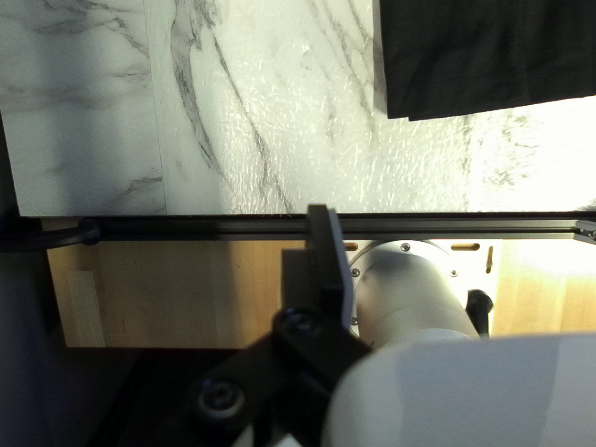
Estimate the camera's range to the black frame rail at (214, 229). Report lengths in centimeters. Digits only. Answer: 50.7
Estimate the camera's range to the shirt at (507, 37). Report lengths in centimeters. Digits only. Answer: 44.2
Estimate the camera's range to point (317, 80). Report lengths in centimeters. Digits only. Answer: 46.9
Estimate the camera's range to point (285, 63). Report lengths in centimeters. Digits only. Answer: 46.5
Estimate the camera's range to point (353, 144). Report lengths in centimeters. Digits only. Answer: 48.7
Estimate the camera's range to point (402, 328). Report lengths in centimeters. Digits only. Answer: 37.7
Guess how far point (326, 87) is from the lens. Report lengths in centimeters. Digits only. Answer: 47.1
